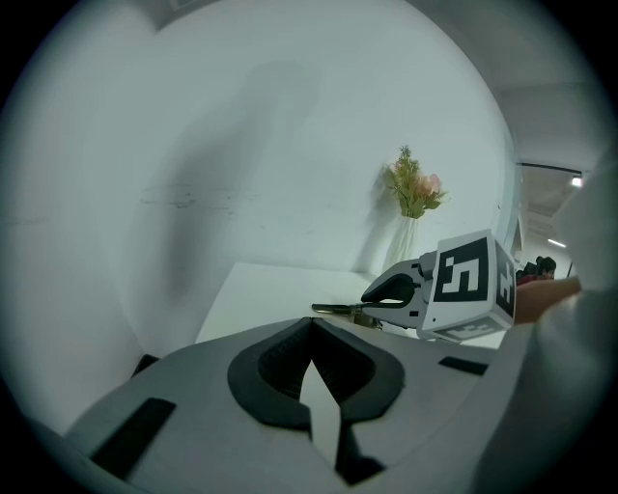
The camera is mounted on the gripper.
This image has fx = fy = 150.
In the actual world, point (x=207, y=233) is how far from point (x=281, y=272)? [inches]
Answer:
8.7 in
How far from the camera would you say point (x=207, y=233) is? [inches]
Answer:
13.1 in
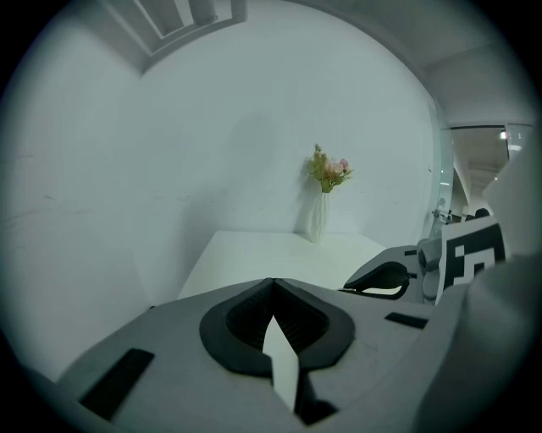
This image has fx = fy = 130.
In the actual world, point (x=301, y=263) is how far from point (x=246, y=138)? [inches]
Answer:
20.5 in
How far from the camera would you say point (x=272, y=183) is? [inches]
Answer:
21.2 in
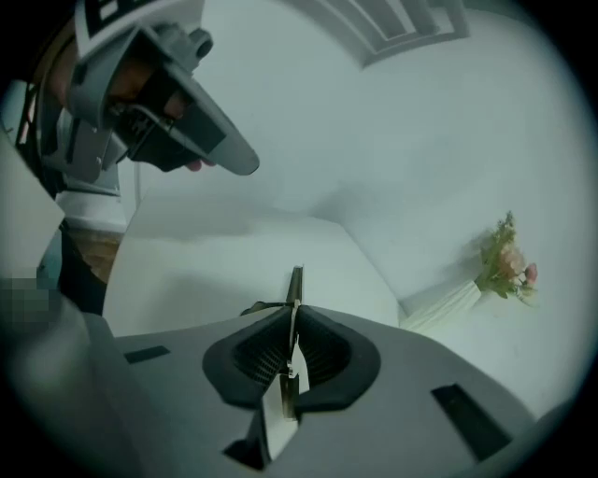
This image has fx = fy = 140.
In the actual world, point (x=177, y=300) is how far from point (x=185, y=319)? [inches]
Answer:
1.2 in
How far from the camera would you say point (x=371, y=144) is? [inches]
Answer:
19.4 in
